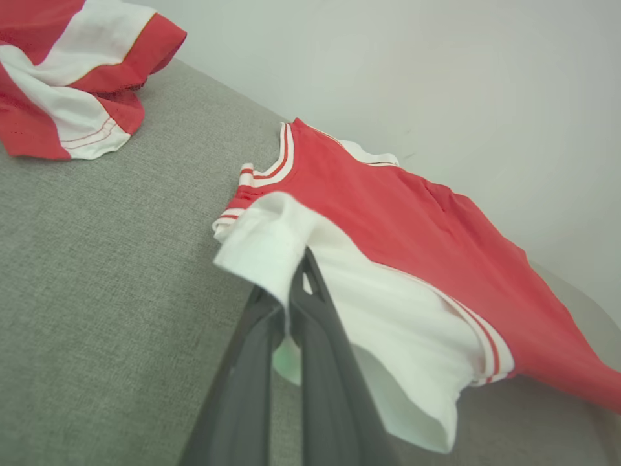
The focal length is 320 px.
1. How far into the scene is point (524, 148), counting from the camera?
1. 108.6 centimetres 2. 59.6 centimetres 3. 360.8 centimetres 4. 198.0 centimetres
2
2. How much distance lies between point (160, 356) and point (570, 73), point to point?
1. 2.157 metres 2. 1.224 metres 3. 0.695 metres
3
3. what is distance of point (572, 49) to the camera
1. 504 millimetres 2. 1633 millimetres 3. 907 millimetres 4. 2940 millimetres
1
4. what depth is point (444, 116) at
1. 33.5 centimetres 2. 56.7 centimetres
2
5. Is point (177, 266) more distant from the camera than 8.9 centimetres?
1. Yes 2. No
1
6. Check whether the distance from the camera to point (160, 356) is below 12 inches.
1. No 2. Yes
2
